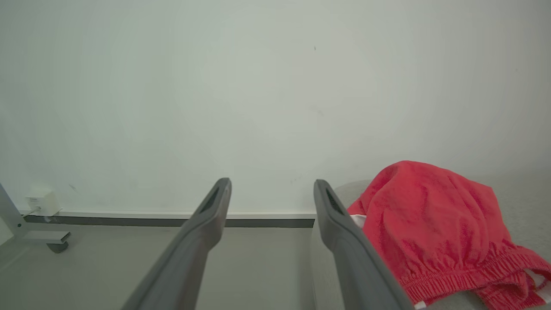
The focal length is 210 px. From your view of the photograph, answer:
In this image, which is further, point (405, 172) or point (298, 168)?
point (298, 168)

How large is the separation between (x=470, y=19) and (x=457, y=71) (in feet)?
0.398

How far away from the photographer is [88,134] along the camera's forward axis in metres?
0.665

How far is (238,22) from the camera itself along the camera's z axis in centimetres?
51.2

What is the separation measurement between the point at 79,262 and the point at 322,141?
0.905 metres

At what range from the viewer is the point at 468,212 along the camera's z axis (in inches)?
8.38

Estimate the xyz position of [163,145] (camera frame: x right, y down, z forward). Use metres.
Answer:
(-0.360, -0.086, 0.673)

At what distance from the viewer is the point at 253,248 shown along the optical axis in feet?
2.373

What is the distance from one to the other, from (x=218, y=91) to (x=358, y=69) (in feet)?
1.267

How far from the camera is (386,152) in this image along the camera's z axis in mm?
653

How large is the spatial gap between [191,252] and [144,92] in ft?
2.247

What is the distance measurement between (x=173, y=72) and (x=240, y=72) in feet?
0.617

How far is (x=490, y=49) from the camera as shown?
19.62 inches

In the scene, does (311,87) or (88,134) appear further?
(88,134)

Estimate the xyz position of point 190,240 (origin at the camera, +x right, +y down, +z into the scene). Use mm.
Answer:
(-29, 24, 72)

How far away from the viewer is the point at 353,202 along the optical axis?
0.382 m

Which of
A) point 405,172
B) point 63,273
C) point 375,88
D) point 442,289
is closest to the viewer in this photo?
point 442,289

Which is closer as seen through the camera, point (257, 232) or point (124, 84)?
point (124, 84)

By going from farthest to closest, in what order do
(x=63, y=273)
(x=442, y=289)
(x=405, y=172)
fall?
(x=63, y=273)
(x=405, y=172)
(x=442, y=289)

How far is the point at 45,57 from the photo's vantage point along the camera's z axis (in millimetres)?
556

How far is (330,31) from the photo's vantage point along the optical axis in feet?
1.679

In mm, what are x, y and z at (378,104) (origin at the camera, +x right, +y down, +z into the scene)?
(293, -191, 586)

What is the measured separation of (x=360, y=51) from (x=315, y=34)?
0.410 ft
